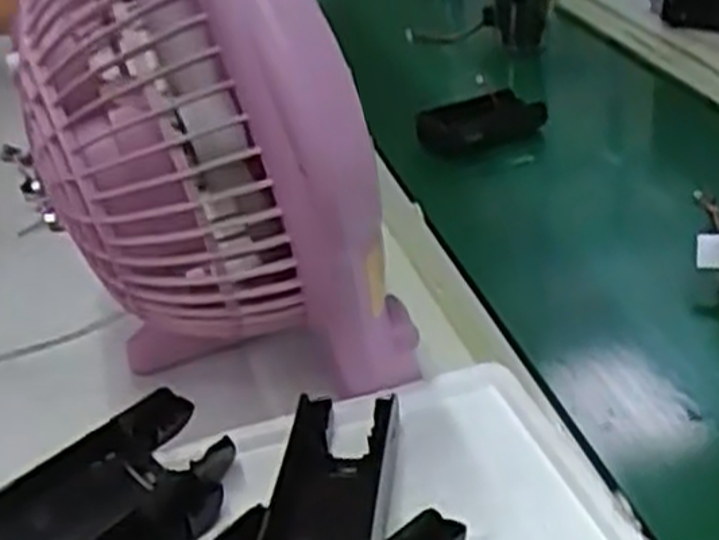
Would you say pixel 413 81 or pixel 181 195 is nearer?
pixel 181 195

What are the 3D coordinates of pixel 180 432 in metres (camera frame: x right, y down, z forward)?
(-0.081, 0.074, 0.461)

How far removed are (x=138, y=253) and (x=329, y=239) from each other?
0.270 feet

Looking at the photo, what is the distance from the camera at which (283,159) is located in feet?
1.38

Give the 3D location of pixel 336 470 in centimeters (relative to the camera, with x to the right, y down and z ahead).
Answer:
(-1.0, 9.0, 45.4)

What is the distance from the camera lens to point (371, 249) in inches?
17.22

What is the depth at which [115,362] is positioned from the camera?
0.56 metres

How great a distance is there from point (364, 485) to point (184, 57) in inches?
7.77

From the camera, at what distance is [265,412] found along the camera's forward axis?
479mm

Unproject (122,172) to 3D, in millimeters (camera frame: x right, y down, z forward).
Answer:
(-97, -39, 425)

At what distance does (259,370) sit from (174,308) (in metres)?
0.09

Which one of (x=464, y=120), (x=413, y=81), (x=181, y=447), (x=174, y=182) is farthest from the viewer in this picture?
(x=413, y=81)

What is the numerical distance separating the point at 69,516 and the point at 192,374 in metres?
0.13

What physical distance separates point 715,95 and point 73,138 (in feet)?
2.24

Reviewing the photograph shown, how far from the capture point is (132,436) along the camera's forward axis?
44.7 centimetres

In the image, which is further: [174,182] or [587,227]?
[587,227]

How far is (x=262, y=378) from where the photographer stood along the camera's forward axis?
21.26 inches

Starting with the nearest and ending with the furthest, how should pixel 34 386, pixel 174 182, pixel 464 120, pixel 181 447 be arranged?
pixel 174 182 → pixel 181 447 → pixel 34 386 → pixel 464 120

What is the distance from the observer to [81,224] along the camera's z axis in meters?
0.44

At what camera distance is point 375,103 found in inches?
49.52

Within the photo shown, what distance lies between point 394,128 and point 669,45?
0.36 meters

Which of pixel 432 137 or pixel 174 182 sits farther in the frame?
pixel 432 137

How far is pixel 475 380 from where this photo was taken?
1.626 feet
